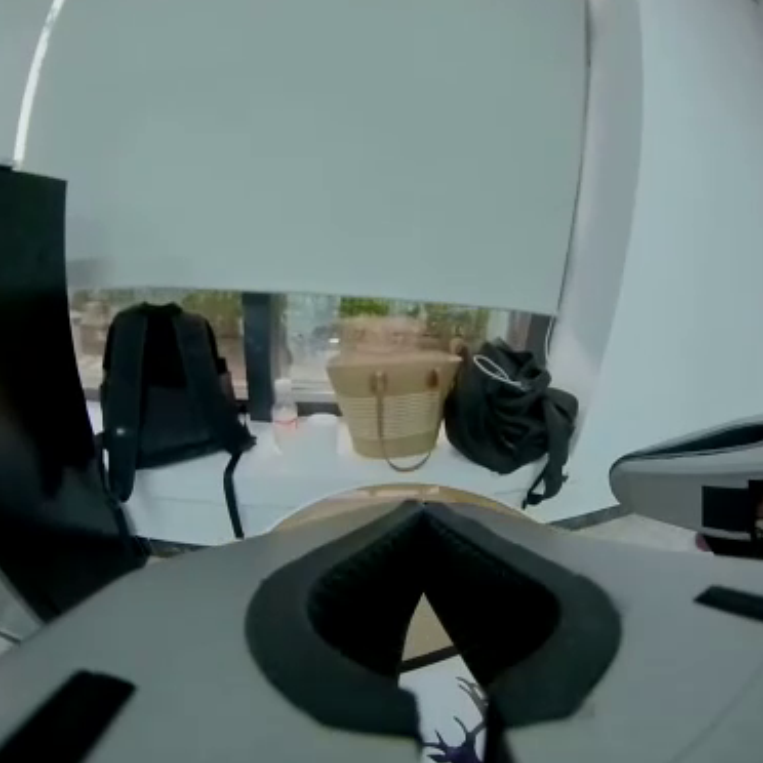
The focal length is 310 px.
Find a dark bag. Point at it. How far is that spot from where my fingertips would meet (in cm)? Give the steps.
Where the fingertips would meet: at (435, 493), depth ≈ 11.0 cm
Dark bag: at (507, 419), depth ≈ 69.1 cm
Forward = object depth - fingertip depth = 69.1 - 11.0 = 58.1 cm
Right of the fingertips ≈ 20.8 cm
Down from the fingertips ≈ 10.4 cm
Distance = √(forward² + right² + down²) = √(58.1² + 20.8² + 10.4²) = 62.6 cm
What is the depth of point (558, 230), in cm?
82.3
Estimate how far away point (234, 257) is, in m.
0.647
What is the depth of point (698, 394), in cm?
92.7
